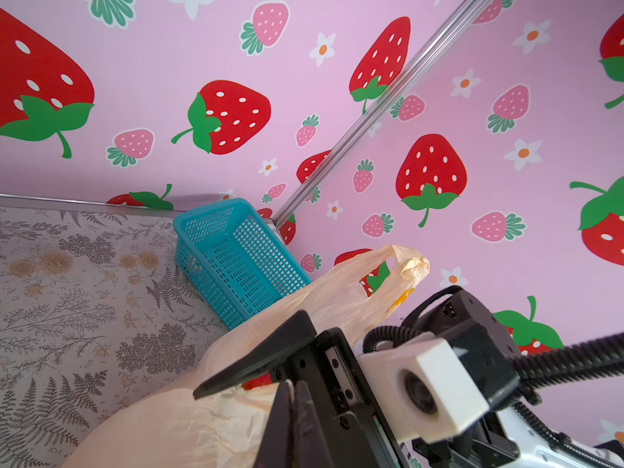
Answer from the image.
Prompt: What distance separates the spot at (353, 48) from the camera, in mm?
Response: 611

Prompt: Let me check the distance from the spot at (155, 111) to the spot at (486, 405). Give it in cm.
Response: 58.1

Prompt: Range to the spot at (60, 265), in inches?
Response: 16.2

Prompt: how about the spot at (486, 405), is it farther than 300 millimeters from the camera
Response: No.

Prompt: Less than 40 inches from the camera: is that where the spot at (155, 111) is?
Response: Yes.

